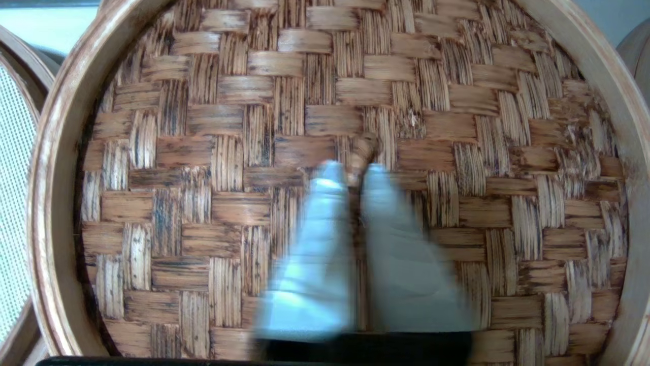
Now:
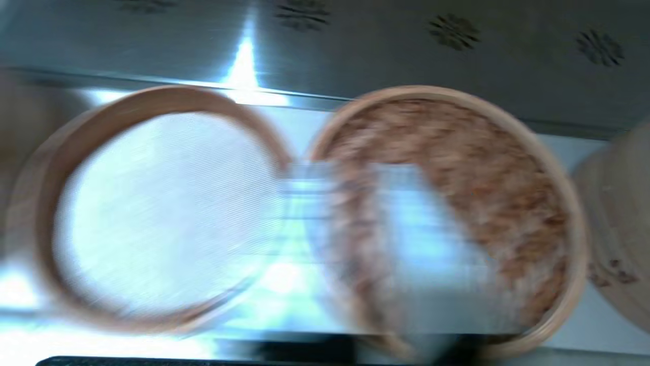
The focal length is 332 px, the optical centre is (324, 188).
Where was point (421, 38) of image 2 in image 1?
out of view
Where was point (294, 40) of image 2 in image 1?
out of view
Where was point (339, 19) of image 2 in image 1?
out of view
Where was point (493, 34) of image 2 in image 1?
out of view
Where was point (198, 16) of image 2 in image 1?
out of view
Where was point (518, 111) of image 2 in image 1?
out of view
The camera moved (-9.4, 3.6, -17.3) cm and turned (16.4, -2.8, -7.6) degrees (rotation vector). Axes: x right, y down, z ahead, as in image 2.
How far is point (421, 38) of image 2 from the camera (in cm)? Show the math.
Same point in image 1: out of view, so can't triangulate
Estimated depth ≈ 50.0 cm
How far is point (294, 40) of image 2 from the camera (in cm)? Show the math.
Same point in image 1: out of view, so can't triangulate
Estimated depth ≈ 48.5 cm
